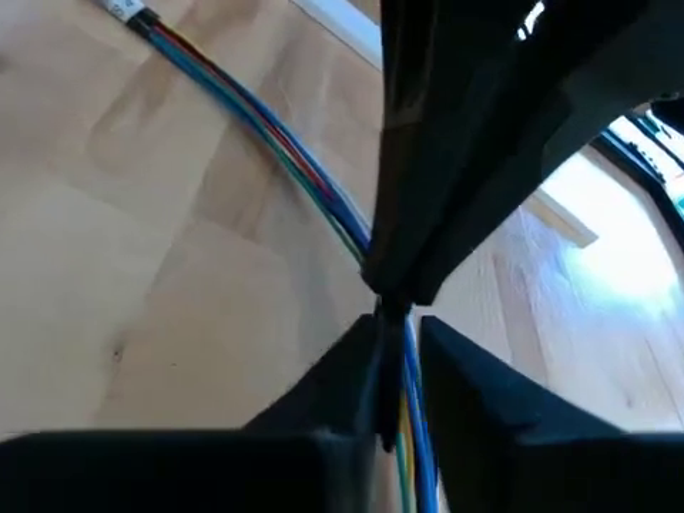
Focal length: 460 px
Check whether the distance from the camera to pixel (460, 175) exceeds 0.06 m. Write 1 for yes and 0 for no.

1

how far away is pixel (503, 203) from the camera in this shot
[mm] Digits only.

96

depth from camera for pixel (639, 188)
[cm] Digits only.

65.5

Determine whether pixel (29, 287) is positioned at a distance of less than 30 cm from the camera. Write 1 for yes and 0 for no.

1

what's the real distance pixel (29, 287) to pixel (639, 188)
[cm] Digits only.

74.6

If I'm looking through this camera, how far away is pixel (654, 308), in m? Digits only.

0.416

